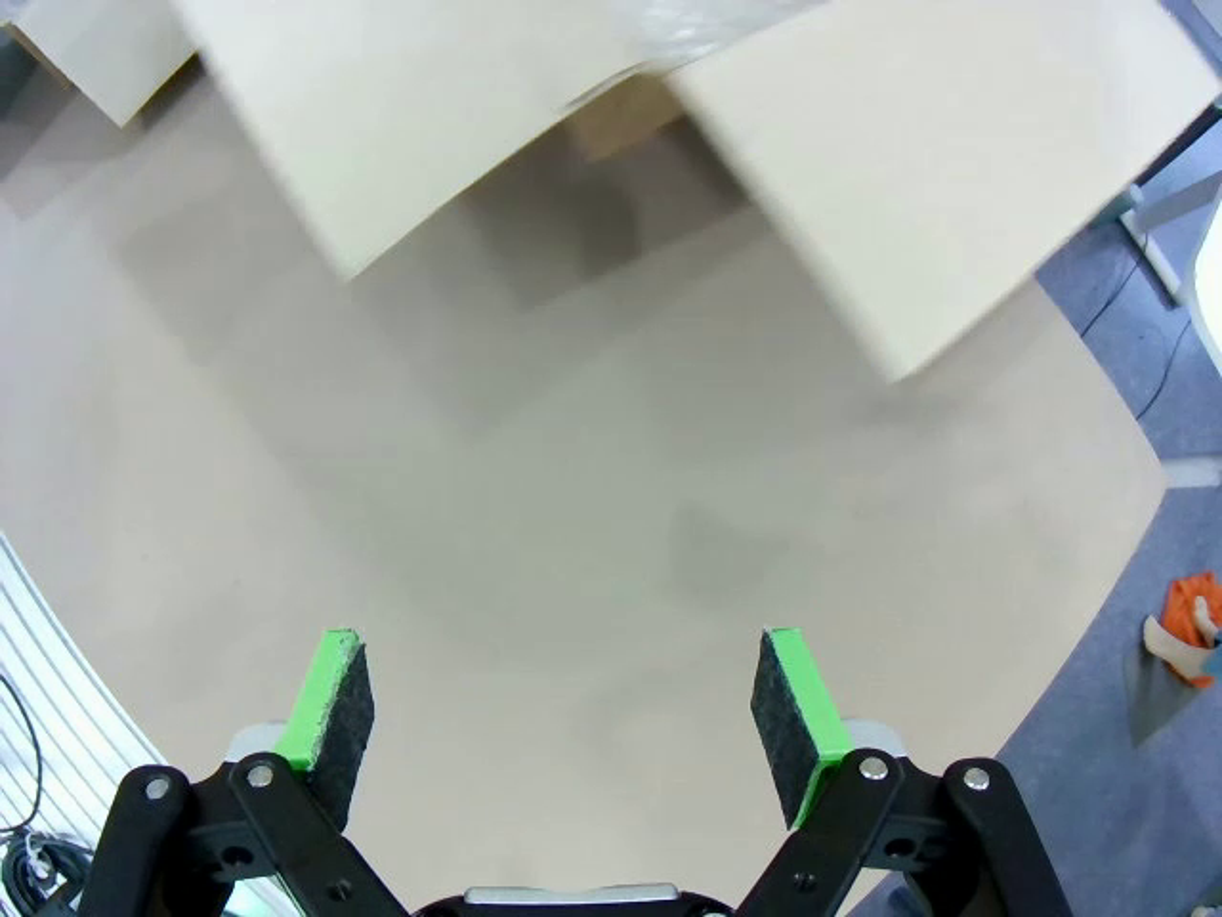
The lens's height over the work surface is 35.7 centimetres.
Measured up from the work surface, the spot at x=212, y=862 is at 26.7 centimetres.
